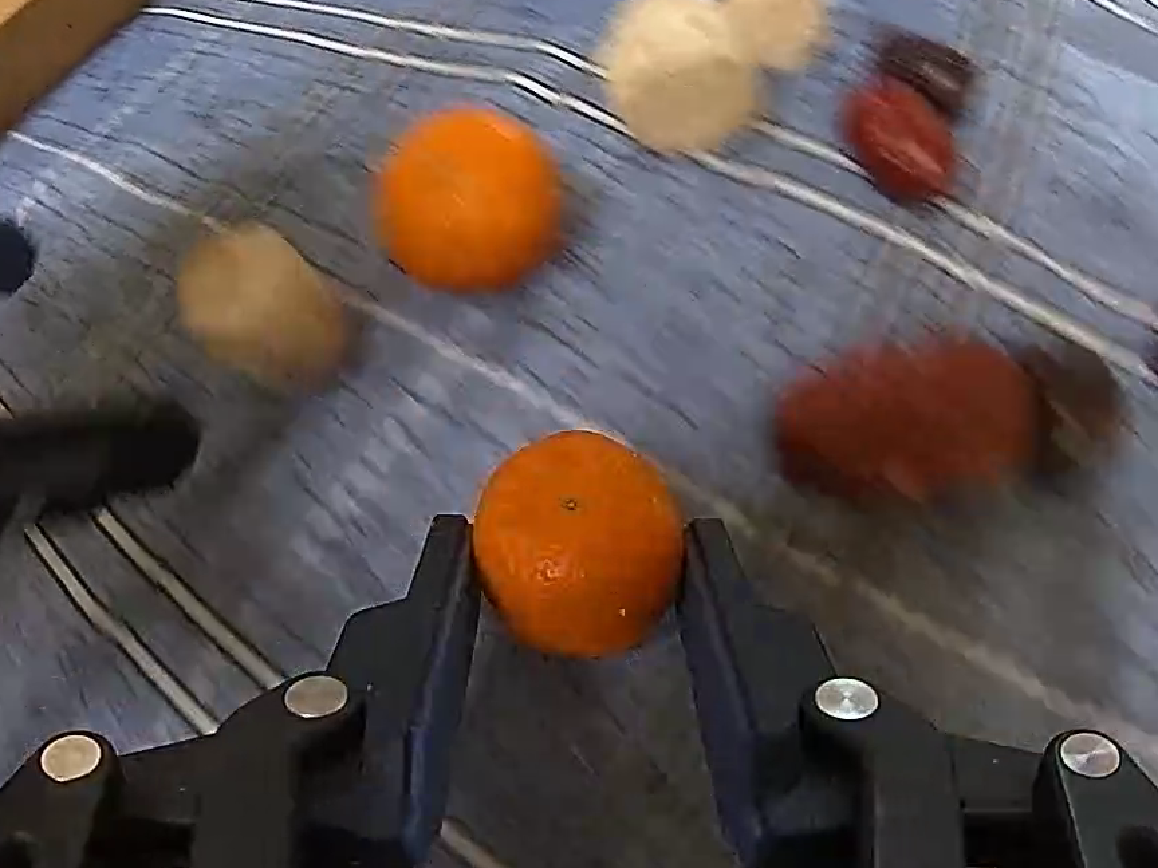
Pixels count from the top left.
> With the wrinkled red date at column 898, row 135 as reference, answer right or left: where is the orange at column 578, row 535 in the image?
left
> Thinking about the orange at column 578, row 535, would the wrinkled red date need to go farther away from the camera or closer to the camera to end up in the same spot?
closer
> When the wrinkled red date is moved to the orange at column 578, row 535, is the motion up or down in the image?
down
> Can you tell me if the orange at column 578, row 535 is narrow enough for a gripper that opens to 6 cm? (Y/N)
Y
